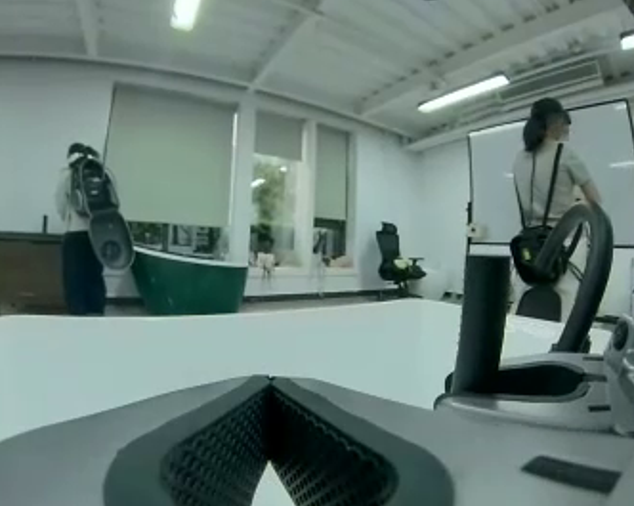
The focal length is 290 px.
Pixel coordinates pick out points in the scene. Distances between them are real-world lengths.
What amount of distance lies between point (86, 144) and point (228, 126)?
1.723m

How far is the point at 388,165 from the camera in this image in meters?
4.810

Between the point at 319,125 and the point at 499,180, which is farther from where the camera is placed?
the point at 319,125

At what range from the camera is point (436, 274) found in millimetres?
4416

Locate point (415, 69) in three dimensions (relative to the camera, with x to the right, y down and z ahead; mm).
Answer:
(1268, -2203, 3148)

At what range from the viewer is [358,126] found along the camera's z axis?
4428mm

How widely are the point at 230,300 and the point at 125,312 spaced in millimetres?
1071

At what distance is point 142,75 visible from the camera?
8.679 ft

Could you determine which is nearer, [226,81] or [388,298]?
[226,81]

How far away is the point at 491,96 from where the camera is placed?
134.30 inches

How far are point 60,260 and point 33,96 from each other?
1983 mm

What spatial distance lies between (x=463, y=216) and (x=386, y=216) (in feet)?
4.090

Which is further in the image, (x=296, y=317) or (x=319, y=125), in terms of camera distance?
(x=319, y=125)

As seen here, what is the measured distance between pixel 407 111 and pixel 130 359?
190.33 inches

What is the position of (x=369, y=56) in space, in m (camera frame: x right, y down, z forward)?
(0.664, -2.211, 2.908)

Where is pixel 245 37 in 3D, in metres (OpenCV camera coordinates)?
(-0.672, -2.257, 2.494)

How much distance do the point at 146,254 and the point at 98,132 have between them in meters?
1.644

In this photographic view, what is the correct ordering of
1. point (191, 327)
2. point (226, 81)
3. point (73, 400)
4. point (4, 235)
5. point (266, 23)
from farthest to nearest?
point (226, 81) > point (266, 23) > point (4, 235) > point (191, 327) > point (73, 400)

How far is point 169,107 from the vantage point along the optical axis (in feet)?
9.563

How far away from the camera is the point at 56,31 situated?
1.748 metres

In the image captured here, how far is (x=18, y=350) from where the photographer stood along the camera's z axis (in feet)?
1.238

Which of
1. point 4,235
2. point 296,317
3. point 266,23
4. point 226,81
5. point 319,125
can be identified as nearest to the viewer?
point 296,317

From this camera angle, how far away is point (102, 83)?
2.395 meters
